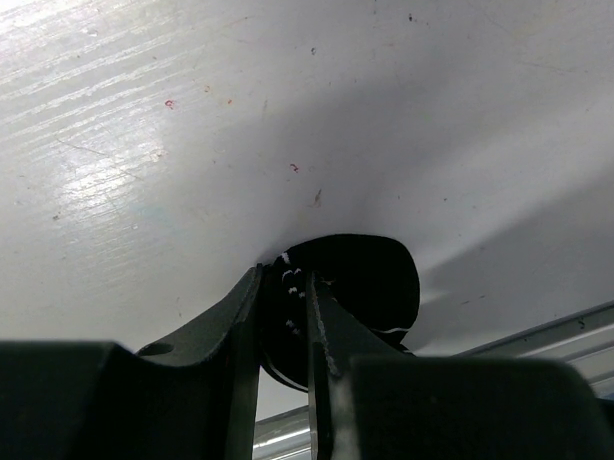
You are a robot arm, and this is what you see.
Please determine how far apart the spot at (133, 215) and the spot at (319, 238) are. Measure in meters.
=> 0.066m
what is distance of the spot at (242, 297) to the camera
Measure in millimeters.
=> 110mm
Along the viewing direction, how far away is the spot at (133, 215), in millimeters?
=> 132mm
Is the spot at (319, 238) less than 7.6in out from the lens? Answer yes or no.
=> yes
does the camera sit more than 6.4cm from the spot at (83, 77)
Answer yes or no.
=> yes
